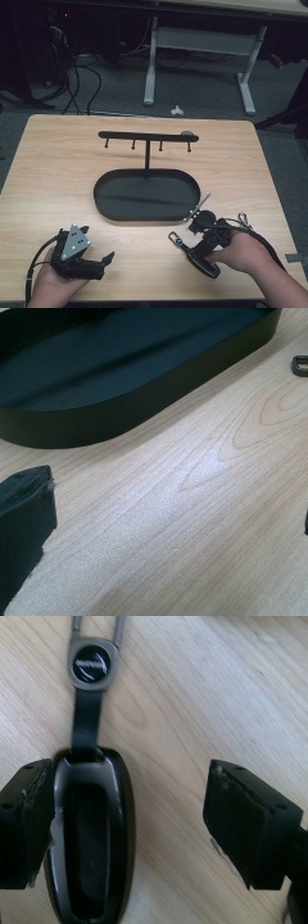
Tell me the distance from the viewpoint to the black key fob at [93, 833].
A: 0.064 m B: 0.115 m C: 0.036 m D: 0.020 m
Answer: B
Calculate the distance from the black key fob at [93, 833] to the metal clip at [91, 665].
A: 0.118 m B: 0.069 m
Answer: B
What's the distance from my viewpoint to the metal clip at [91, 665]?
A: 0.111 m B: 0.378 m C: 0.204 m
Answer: A
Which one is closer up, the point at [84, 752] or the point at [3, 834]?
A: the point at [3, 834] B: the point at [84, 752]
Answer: A
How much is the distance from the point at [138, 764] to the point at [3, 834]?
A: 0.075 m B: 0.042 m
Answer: A
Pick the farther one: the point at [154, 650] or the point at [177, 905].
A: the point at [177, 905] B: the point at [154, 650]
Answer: A
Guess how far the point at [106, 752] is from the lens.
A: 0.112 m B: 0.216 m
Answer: A
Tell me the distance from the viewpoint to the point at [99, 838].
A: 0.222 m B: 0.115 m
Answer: B
